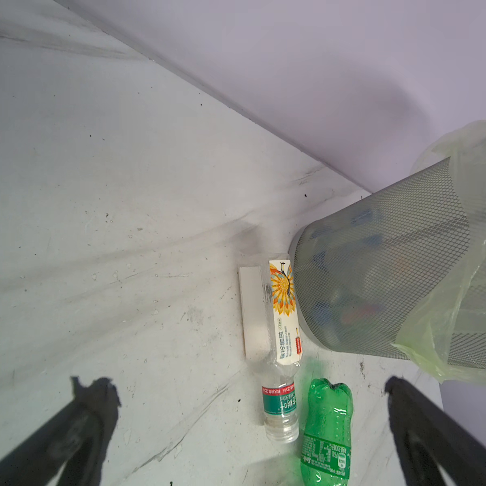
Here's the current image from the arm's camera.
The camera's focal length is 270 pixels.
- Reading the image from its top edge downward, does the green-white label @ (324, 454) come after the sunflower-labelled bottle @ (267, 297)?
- yes
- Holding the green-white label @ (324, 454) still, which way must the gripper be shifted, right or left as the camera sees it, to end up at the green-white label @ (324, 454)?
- right
